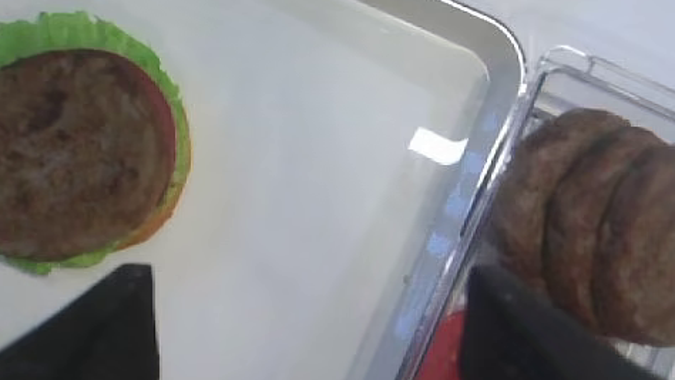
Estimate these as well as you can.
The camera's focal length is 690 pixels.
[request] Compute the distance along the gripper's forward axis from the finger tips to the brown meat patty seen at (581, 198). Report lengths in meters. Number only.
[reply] 0.154
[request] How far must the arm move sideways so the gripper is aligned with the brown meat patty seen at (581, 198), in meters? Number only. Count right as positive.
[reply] 0.110
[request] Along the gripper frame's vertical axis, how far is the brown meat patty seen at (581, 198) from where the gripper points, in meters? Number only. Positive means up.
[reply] -0.045
